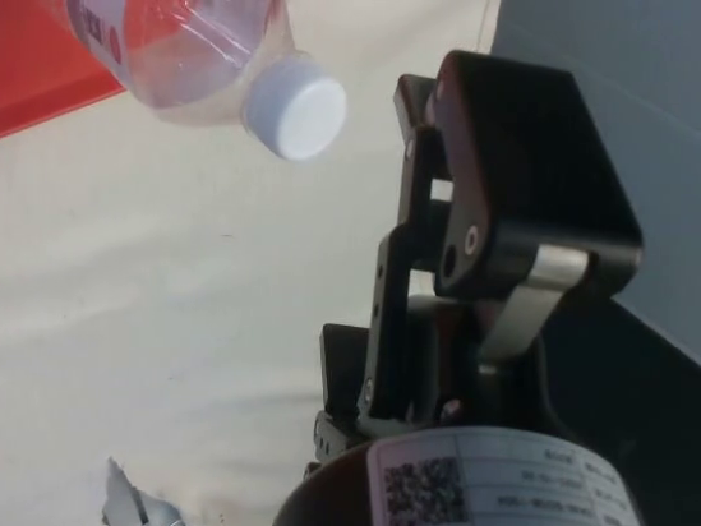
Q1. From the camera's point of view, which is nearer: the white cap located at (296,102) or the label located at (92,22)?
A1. Depth-wise, of the white cap located at (296,102) and the label located at (92,22), the nearer is the white cap.

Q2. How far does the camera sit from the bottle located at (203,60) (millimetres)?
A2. The z-distance from the camera to the bottle located at (203,60) is 263mm.

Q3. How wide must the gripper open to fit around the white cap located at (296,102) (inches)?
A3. From the image, the width of the white cap located at (296,102) is estimated at 1.3in.

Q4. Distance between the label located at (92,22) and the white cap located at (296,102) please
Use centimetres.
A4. A string stretched from the label located at (92,22) to the white cap located at (296,102) would measure 9.6cm.

